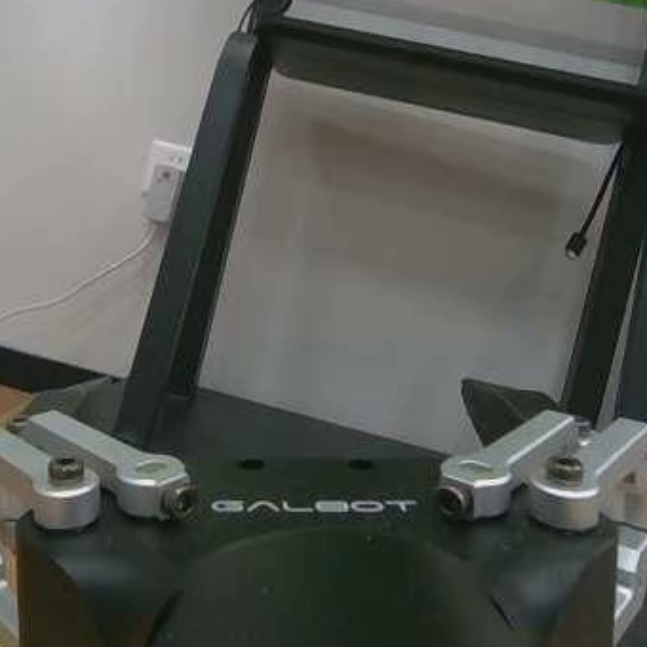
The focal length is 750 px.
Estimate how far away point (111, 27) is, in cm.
116.6
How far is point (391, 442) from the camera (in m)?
1.07
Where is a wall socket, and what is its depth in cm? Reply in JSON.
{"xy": [166, 170], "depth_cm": 112.5}
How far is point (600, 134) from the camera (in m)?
0.96
